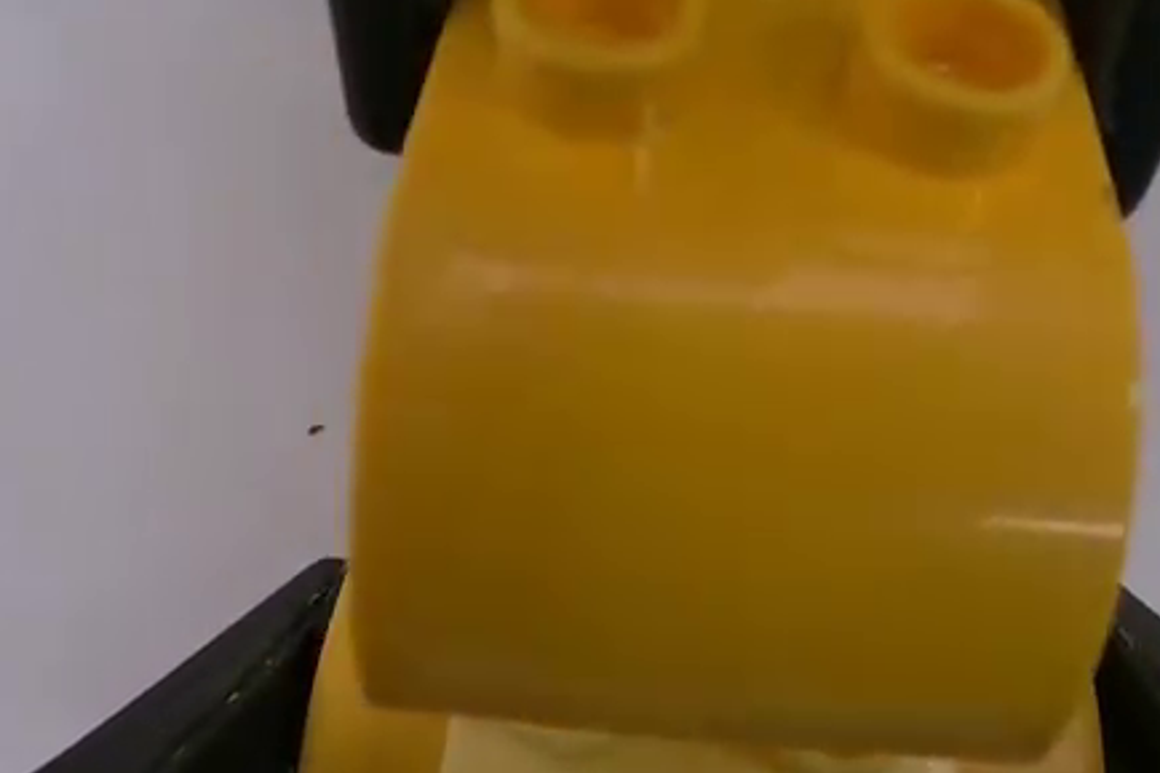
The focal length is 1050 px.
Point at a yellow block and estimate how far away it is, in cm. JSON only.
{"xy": [747, 418], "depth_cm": 4.4}
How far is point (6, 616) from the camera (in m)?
0.10
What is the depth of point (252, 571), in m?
0.11
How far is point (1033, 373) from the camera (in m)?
0.04
